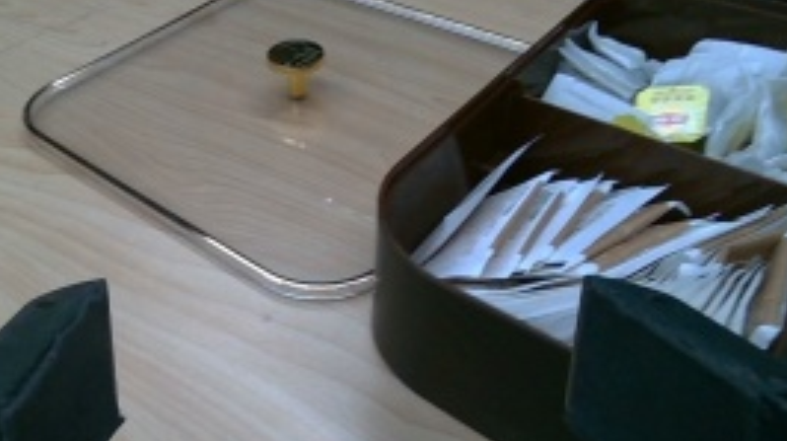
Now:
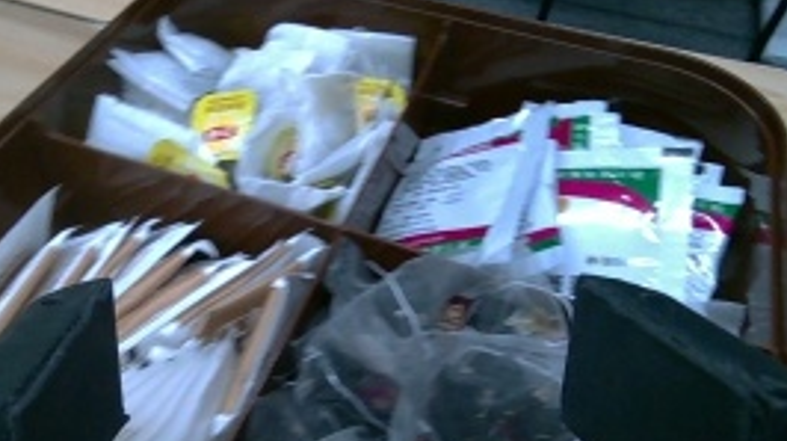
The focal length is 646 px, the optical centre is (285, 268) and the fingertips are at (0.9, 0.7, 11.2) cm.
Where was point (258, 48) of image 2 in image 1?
[685, 58]
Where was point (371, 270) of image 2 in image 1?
out of view
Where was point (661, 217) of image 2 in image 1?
out of view
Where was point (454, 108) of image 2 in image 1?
out of view
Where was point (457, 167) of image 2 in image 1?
out of view
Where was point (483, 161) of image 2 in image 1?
out of view
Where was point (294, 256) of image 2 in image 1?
out of view
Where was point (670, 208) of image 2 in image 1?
out of view
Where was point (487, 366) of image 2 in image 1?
out of view
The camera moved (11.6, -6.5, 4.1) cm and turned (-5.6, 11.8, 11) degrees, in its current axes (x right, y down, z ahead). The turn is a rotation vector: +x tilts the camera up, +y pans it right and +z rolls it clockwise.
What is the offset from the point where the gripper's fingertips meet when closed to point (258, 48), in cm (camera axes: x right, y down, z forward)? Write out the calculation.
Same point in image 1: (685, 58)
Lens distortion: small
Without the rotation = (685, 58) rotated by (5.6, -11.8, -11) degrees = (483, -49)
Parallax in x = 483 - 258 = 225 px
Pixels from centre = 483 - 285 = 198 px
Depth = (focal length × move right - pixels from centre × move ahead) / parallax = (646 × 11.6 - 198 × 4.1) / 225 = (7493.6 - 811.8) / 225 = 6681.8 / 225 = 29.7 cm
Right of the camera = (x - centre x) × depth / focal length = (258 - 285) × 29.7 / 646 = -1.2 cm
Down from the camera = (y - centre y) × depth / focal length = (48 - 268) × 29.7 / 646 = -10.1 cm
From the fingertips = (right, down, depth) - fingertips = (-1.2, -10.1, 29.7) - (0.9, 0.7, 11.2) = (-2.1, -10.8, 18.5) cm
If I closed now, would that point be between the fingertips? no
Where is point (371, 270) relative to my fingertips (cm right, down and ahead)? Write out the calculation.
Same point in image 1: out of view, so can't triangulate
Depth ≈ 20.7 cm
Right of the camera = (x - centre x) × depth / focal length = (371 - 285) × 20.7 / 646 = 2.8 cm
Down from the camera = (y - centre y) × depth / focal length = (270 - 268) × 20.7 / 646 = 0.1 cm
From the fingertips = (right, down, depth) - fingertips = (2.8, 0.1, 20.7) - (0.9, 0.7, 11.2) = (1.9, -0.6, 9.5) cm
If I closed now, would that point be between the fingertips? no
